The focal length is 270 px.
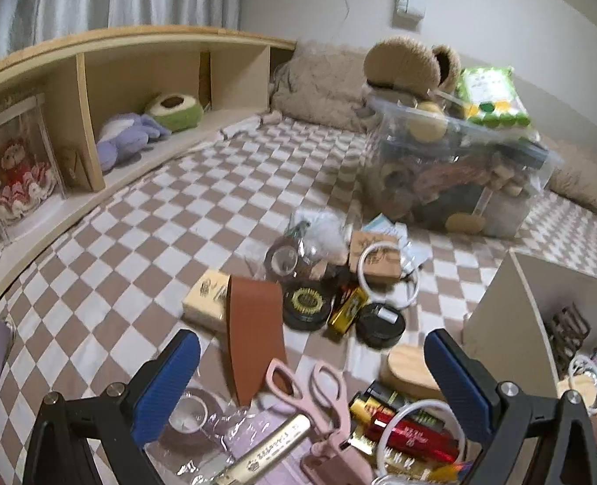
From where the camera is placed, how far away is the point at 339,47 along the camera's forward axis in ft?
2.89

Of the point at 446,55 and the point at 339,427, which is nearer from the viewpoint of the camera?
the point at 339,427

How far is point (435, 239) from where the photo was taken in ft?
1.35

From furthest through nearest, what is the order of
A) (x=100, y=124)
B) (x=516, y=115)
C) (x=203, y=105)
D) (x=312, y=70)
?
(x=203, y=105) → (x=312, y=70) → (x=100, y=124) → (x=516, y=115)

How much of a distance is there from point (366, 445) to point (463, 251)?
346mm

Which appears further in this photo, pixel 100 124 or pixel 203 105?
pixel 203 105

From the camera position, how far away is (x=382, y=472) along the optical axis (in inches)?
5.15

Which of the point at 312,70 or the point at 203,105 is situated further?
the point at 203,105

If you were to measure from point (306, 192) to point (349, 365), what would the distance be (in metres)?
0.33

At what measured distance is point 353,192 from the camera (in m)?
0.49

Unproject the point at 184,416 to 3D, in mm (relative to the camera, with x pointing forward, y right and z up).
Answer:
(141, -78, -115)

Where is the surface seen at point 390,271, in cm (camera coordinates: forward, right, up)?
(29.9, 10.6, -3.4)

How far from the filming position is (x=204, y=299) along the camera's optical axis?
0.23 metres

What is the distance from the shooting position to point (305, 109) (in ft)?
2.72

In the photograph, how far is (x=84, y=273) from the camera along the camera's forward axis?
25.6cm

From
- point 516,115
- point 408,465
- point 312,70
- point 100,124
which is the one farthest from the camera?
point 312,70

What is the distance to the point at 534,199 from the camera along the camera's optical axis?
36.0 cm

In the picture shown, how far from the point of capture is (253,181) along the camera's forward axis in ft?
1.59

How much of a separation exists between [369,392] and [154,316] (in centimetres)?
21.1

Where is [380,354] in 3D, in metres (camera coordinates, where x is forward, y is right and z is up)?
(0.235, 0.078, -0.107)

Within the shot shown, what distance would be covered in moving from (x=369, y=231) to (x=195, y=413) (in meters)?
0.29

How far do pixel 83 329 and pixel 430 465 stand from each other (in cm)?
33.9

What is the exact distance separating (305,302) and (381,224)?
0.19 metres
